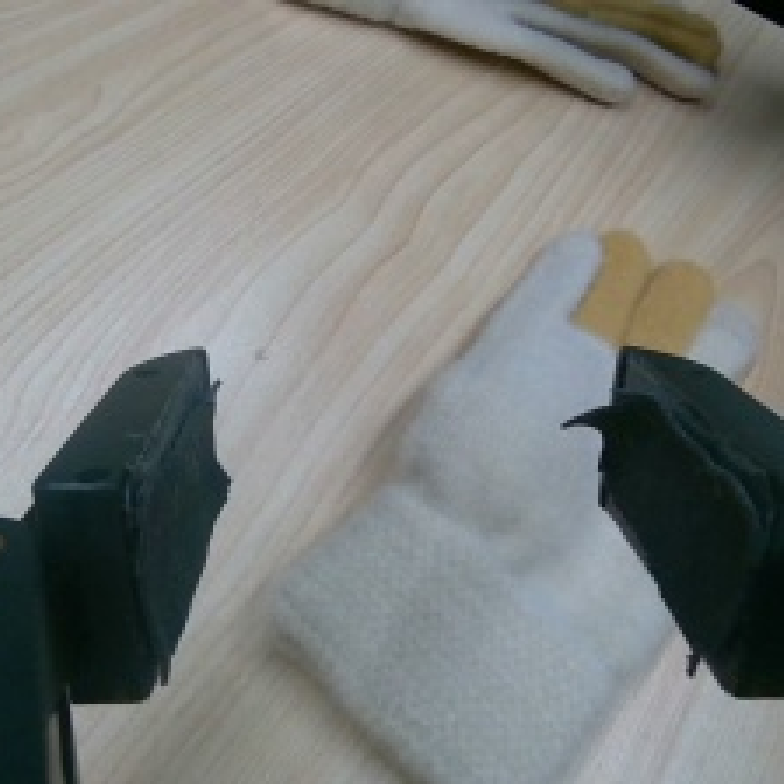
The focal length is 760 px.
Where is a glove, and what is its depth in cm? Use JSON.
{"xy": [470, 614], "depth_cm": 18.5}
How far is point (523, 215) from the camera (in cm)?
28.2
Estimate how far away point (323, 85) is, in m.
0.301
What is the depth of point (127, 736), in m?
0.168
